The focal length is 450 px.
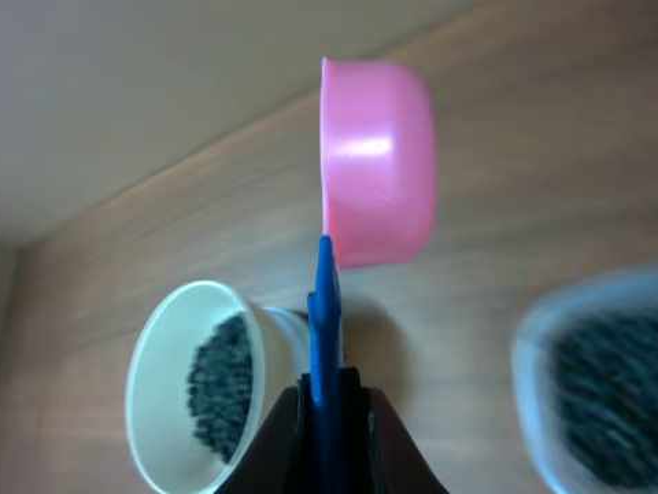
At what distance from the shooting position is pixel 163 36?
17.45 inches

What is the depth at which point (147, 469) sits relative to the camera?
1.188 ft

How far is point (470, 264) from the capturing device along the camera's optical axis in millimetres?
344

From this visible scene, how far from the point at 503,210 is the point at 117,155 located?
1.797ft

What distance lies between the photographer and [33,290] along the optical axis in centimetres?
86.3

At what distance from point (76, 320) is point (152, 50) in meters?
0.475

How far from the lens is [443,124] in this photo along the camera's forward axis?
0.392 meters

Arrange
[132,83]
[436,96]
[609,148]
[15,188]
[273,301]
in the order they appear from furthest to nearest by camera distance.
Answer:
[15,188]
[132,83]
[273,301]
[436,96]
[609,148]

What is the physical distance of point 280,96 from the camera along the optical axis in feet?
1.744

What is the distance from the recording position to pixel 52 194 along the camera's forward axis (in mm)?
758

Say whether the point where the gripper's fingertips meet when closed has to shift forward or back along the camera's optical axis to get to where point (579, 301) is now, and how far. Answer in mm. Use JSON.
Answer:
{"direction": "forward", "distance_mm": 135}

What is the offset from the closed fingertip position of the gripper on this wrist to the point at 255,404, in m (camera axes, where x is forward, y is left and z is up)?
(0.215, 0.052, -0.075)

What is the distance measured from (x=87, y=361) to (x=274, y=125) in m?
0.454

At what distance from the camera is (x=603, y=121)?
1.021ft

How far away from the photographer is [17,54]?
46.2 centimetres

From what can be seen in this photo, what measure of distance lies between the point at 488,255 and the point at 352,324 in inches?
5.20

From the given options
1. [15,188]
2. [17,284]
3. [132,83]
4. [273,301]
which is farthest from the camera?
[17,284]

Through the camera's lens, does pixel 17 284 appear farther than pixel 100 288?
Yes

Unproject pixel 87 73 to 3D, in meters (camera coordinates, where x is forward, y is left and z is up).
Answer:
(0.489, 0.266, 0.191)

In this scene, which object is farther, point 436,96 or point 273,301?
point 273,301

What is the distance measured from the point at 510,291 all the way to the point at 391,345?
0.346 feet

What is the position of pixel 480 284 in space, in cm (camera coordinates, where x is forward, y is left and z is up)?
(33.6, -11.5, -2.9)

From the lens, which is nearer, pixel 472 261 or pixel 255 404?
pixel 255 404

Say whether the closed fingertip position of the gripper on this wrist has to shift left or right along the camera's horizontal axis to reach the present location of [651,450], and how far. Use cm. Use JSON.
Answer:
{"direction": "right", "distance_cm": 16.1}

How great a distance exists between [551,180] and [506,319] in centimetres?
10.7

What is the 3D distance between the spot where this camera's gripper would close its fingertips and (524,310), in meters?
0.257

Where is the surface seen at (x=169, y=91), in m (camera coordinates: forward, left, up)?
(0.521, 0.186, 0.182)
